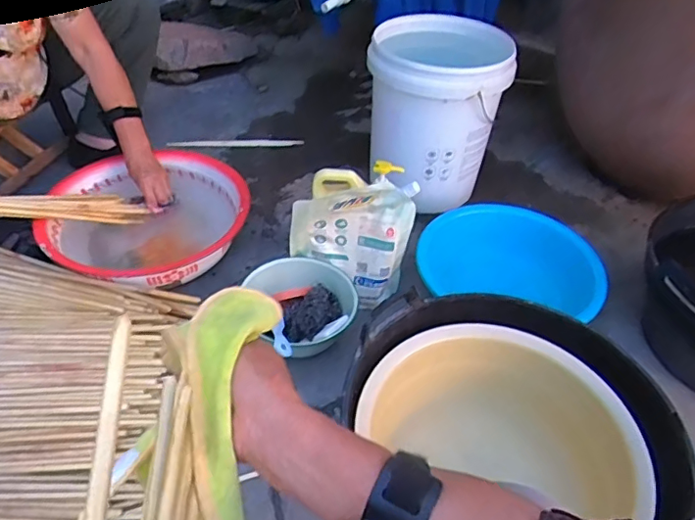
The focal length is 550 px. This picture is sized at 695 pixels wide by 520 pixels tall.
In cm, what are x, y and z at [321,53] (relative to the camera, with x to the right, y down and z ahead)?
(-8.0, -62.4, 164.5)

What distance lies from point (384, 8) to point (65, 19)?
725mm

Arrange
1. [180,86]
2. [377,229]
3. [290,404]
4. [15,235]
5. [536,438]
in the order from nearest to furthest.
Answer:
[290,404], [536,438], [377,229], [15,235], [180,86]

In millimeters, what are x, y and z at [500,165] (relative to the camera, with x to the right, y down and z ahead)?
(358, -220, 1279)

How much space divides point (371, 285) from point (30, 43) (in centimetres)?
74.0

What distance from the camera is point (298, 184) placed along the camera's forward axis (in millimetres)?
1279

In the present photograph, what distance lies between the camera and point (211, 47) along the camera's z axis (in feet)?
5.102

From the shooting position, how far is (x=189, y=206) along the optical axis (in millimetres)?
1123

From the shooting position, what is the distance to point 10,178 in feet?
3.805

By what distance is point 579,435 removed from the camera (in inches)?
29.43

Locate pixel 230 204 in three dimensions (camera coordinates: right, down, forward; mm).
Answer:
(-240, -115, 1124)

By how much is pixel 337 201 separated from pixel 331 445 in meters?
0.587

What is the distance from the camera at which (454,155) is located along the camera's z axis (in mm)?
1102

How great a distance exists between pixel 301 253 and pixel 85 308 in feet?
1.230

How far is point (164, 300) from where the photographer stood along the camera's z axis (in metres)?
0.909

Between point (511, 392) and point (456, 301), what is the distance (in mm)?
153

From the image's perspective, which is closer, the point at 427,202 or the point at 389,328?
the point at 389,328

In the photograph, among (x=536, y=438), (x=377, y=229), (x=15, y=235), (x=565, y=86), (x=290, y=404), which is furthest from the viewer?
(x=565, y=86)

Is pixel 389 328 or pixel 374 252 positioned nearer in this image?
pixel 389 328

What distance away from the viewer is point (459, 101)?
3.298 feet

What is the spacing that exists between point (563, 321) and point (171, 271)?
2.112 ft

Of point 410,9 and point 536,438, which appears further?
point 410,9

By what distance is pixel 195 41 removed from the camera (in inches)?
60.08
